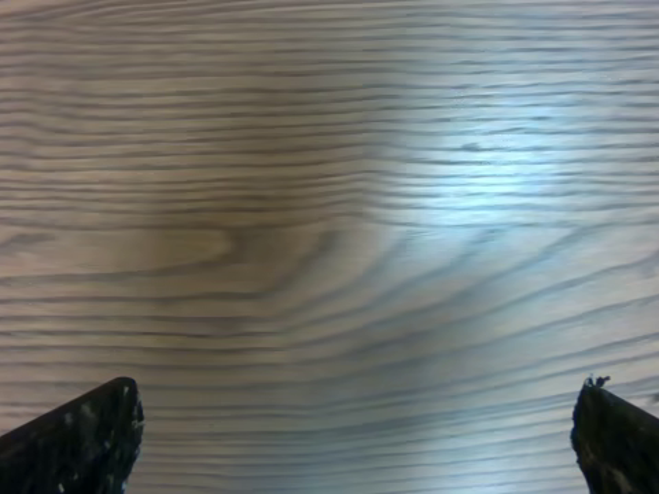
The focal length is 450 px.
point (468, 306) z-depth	0.168 m
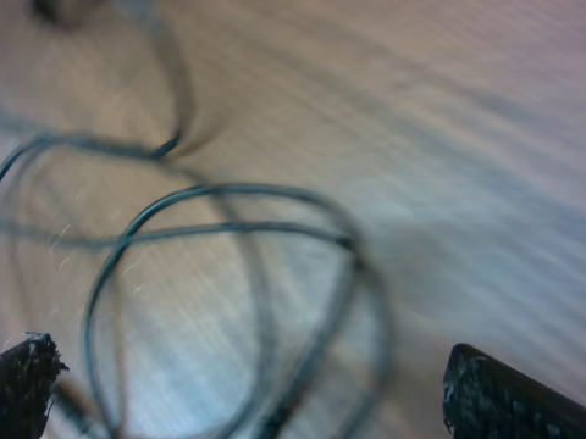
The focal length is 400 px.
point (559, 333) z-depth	0.159 m
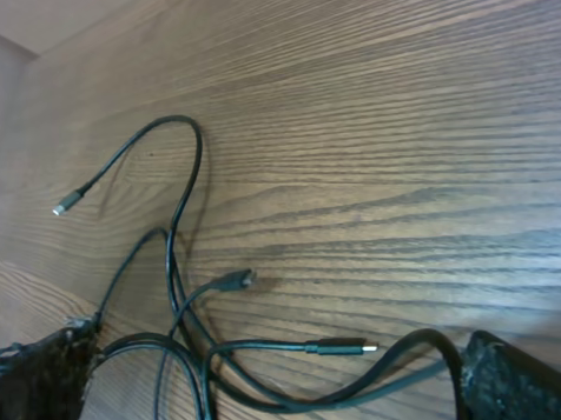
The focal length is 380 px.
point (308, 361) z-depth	0.213 m
